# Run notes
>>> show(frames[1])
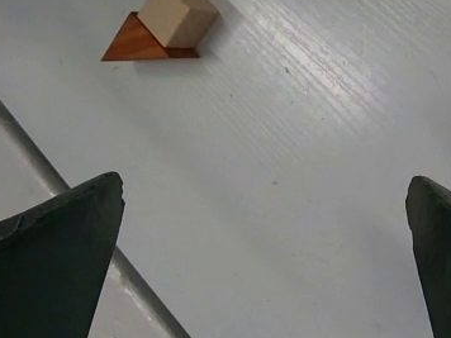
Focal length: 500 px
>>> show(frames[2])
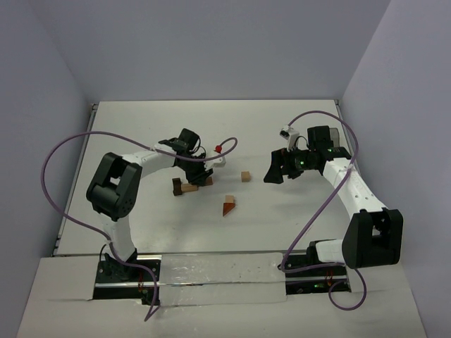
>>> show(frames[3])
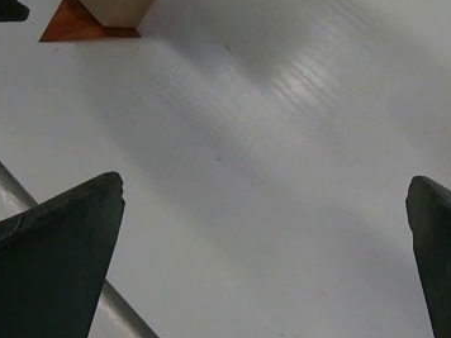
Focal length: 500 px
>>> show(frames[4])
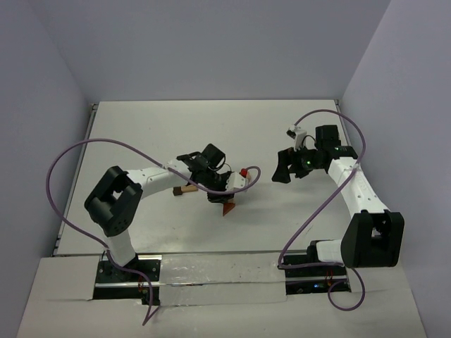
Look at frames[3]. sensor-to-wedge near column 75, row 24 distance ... 0.310 metres
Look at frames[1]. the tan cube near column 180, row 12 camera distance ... 0.281 metres
